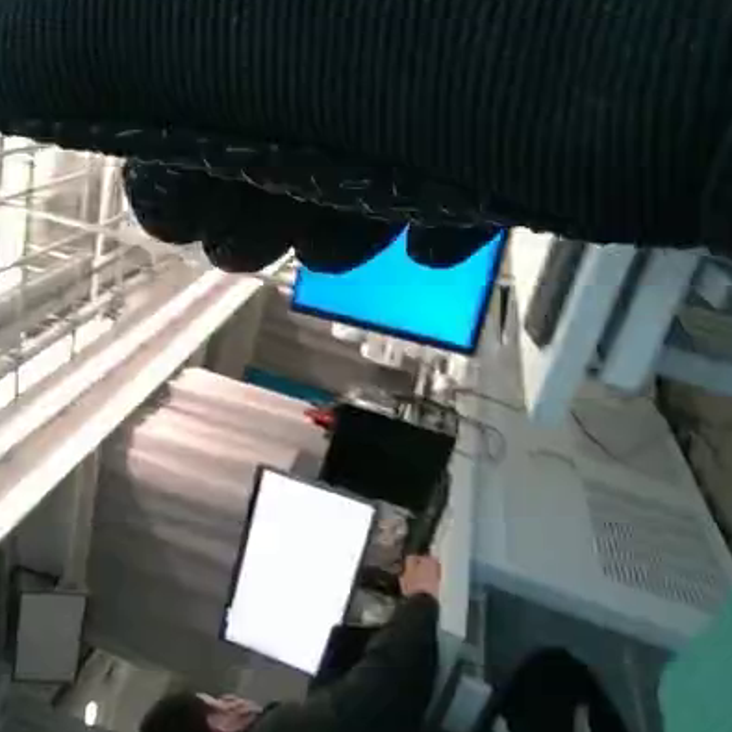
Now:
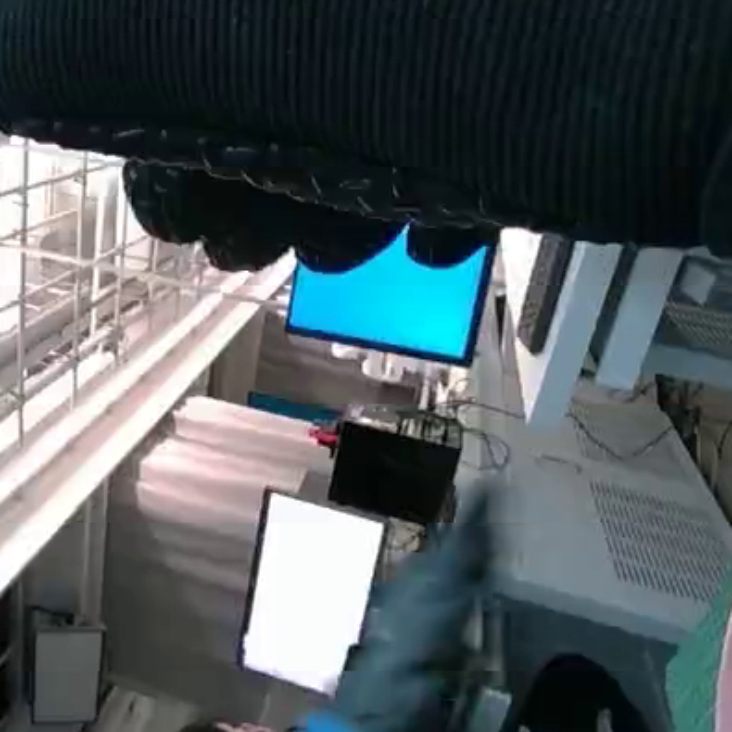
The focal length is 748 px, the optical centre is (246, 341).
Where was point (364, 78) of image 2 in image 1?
on the gripper
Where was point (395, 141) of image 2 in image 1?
on the gripper
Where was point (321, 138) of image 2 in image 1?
on the gripper
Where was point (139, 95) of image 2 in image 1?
on the gripper
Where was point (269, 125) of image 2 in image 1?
on the gripper
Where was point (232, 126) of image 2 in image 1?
on the gripper
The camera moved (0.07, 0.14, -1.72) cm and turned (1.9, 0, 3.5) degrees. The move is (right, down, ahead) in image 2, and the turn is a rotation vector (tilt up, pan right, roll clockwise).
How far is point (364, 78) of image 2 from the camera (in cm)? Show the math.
Match in image 1: it moves with the camera, so can't triangulate
Estimated depth: about 6.3 cm
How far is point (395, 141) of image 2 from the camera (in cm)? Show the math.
Match in image 1: it moves with the camera, so can't triangulate
Estimated depth: about 6.4 cm
